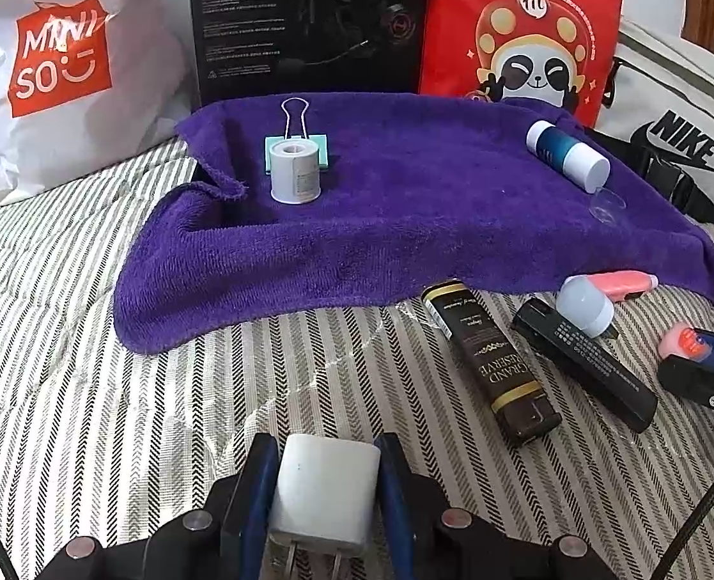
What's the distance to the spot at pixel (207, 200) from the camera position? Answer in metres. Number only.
0.166
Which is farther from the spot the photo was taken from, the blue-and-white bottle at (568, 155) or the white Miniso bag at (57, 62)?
blue-and-white bottle
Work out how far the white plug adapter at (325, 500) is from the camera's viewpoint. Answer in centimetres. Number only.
8.8
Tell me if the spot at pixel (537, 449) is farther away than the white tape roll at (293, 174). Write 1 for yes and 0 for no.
0
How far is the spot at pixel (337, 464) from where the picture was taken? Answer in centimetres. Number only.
9.5
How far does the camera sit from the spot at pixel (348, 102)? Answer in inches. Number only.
11.9
